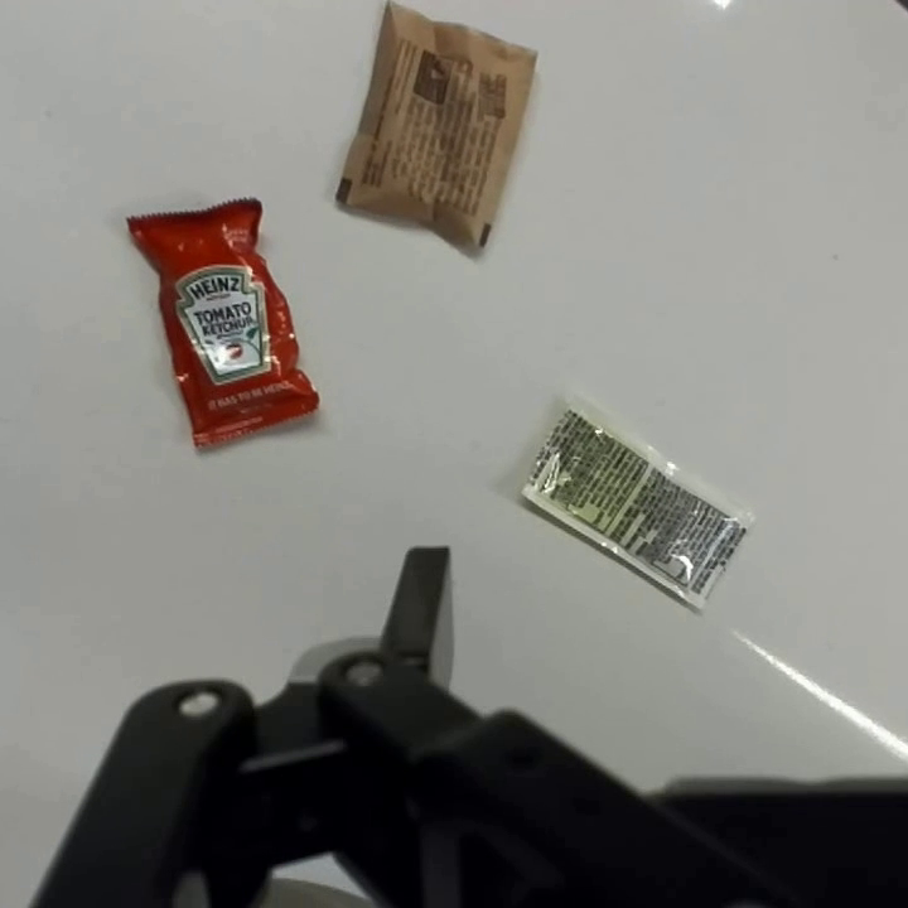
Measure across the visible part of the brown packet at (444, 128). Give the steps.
Actual size ≈ 4.8 cm
Edge pixels: (365, 107), (515, 148)
Size in pixels = √((515 - 365)² + (148 - 107)²) = 156 px
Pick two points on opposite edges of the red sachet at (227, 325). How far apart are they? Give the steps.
Actual size ≈ 6.7 cm
Edge pixels: (193, 212), (259, 429)
Size in pixels = √((259 - 193)² + (429 - 212)²) = 227 px
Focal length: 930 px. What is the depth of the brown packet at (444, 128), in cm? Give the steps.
Distance from the camera = focal length × actual size / size in pixels = 930 × 4.8 / 156 = 28.6 cm
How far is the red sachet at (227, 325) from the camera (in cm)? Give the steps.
Distance from the camera = focal length × actual size / size in pixels = 930 × 6.7 / 227 = 27.4 cm
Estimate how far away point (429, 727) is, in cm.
10.1
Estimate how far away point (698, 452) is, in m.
0.316
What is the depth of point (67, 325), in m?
0.276
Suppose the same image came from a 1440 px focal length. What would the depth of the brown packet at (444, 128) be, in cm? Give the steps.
Distance from the camera = focal length × actual size / size in pixels = 1440 × 4.8 / 156 = 44.3 cm
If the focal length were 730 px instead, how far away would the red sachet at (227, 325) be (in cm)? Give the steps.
Distance from the camera = focal length × actual size / size in pixels = 730 × 6.7 / 227 = 21.5 cm
